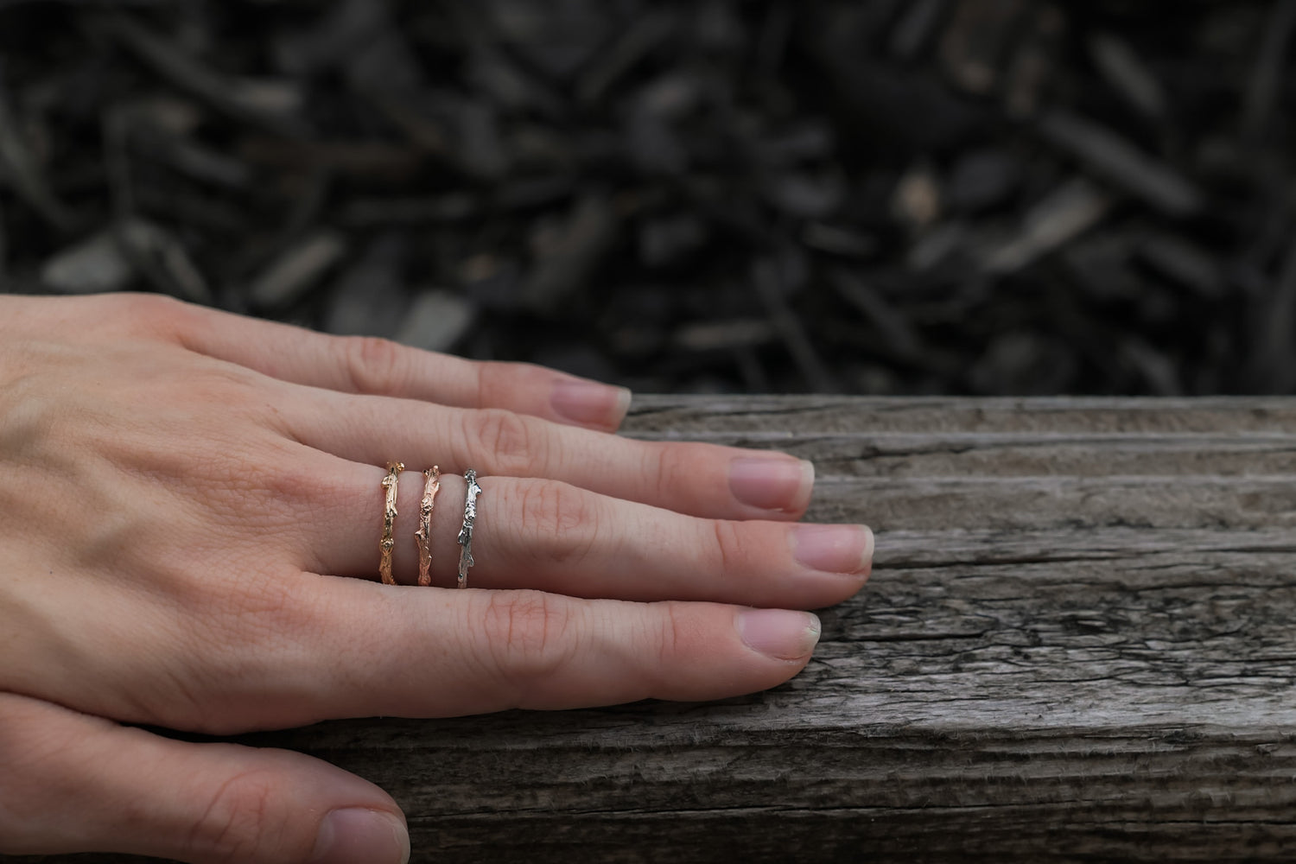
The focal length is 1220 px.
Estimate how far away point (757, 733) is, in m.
0.163
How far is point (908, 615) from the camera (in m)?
0.174
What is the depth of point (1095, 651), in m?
0.169
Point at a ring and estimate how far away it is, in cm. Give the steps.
Position in the image: (468, 526)
Edges: (463, 587), (472, 469)
Apparent span = sqrt((472 - 463)**2 + (587 - 469)**2) = 118 px
Physical span ~ 1.7 cm
Depth = focal length * physical span / apparent span = 1220 * 1.7 / 118 = 17.6 cm
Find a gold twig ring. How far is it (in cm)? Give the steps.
Position in the image: (389, 522)
Edges: (385, 584), (393, 462)
Apparent span = sqrt((393 - 385)**2 + (584 - 462)**2) = 122 px
Physical span ~ 1.7 cm
Depth = focal length * physical span / apparent span = 1220 * 1.7 / 122 = 17.0 cm
